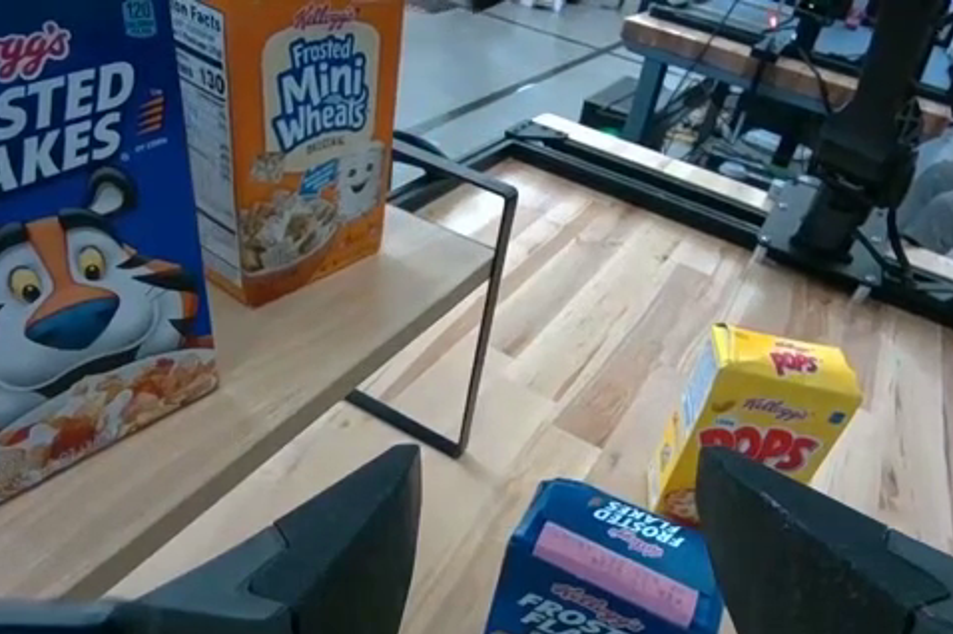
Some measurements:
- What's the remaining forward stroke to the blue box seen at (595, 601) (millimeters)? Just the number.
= 79
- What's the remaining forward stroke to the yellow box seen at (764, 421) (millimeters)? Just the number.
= 205
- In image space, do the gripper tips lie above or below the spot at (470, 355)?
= below
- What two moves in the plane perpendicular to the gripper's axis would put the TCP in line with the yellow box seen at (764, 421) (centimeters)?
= 12.1 to the right, then 8.5 down
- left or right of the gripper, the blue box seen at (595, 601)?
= right
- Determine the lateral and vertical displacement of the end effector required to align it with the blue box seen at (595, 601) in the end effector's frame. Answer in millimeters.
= 18 to the right, then 92 down
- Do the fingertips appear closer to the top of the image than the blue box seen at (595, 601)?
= yes
